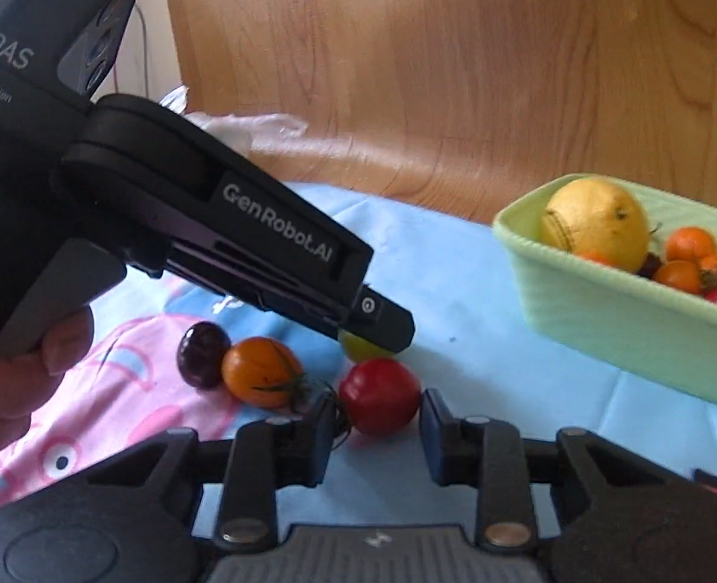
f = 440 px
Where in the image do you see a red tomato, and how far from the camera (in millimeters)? (379, 396), 136 millimetres
